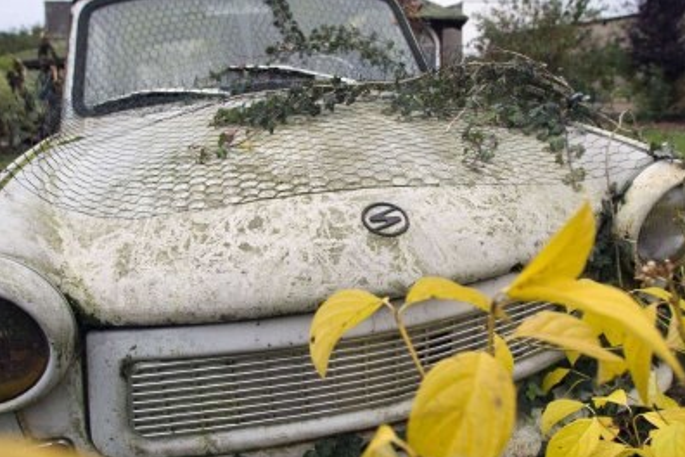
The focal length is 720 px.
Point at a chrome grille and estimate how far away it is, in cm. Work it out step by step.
Position in the image: (296, 379)
Opposite edges: (130, 411), (535, 341)
Span in pixels = sqrt((535 - 130)**2 + (411 - 341)**2) = 411 px
True span ~ 63.1 cm
Distance from the camera = focal length * true span / span in pixels = 720 * 63.1 / 411 = 110.5 cm
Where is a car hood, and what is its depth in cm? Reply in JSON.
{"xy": [277, 208], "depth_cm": 116.1}
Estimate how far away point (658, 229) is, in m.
1.39
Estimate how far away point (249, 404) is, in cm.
110.5
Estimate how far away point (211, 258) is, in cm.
109.0
